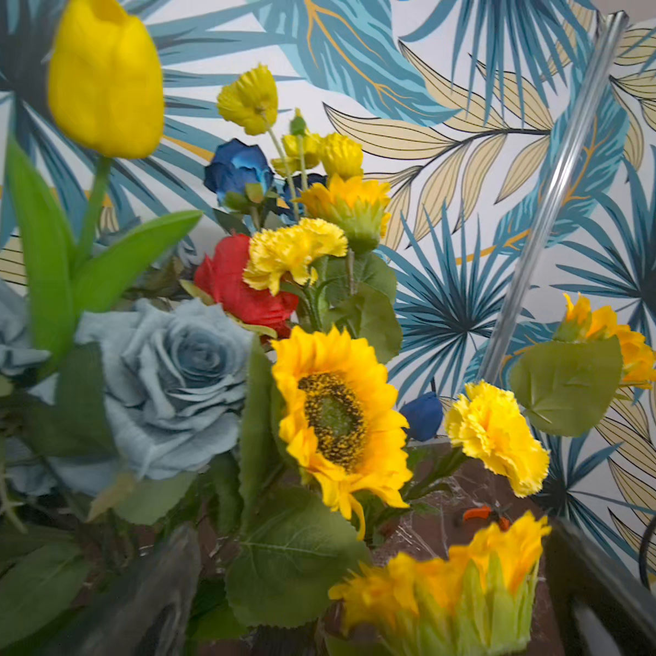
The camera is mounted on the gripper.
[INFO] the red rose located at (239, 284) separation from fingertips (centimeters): 20
